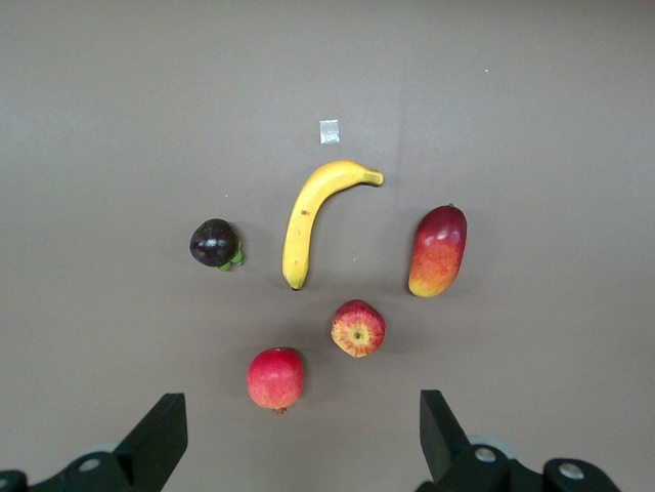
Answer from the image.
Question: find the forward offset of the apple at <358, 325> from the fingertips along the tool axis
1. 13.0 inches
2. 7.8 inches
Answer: 1

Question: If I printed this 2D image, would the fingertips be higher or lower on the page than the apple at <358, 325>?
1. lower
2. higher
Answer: 1

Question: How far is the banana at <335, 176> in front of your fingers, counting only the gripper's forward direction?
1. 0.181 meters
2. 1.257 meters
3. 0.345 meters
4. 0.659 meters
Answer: 3

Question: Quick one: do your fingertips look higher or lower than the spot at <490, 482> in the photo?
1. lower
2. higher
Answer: 2

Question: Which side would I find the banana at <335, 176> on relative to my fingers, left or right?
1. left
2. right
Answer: 2

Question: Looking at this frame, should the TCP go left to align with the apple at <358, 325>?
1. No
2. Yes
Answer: 1

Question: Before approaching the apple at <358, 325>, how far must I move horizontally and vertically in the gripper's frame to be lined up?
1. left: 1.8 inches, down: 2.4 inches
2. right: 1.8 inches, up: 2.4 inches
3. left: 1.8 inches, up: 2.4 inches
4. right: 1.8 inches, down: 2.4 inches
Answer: 4

